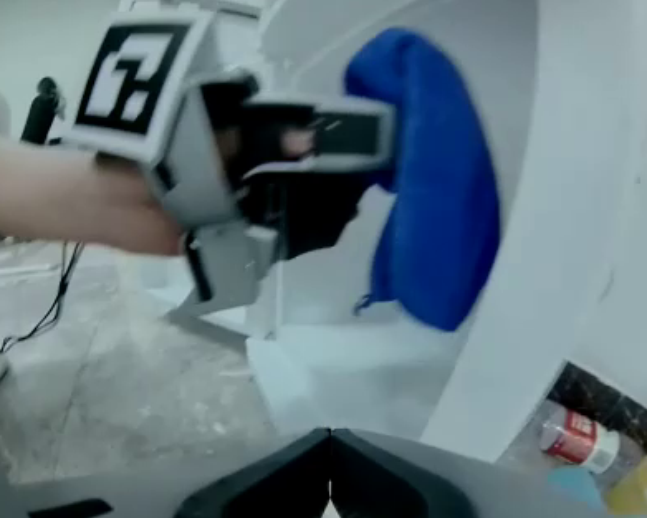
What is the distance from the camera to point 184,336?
398mm

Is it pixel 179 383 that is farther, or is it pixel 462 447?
pixel 179 383

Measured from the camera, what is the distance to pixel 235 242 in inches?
4.78

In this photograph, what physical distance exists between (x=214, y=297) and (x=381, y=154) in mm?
127

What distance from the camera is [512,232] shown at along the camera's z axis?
81mm

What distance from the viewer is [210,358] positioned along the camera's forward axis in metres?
0.35

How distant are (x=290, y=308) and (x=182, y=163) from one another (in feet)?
0.81

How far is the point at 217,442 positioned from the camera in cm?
21.5

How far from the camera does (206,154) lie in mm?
92

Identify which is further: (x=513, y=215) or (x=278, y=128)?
(x=278, y=128)

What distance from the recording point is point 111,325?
40.4cm

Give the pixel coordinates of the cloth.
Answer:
(431, 207)

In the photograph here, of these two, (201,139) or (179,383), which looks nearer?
(201,139)

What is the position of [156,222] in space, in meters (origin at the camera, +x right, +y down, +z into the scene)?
(-0.089, -0.022, 0.122)

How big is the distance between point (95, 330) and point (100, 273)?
397 millimetres

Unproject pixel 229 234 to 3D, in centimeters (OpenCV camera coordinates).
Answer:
(-4.6, -1.3, 11.9)

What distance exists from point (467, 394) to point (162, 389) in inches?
14.10

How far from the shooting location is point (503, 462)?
0.19 meters
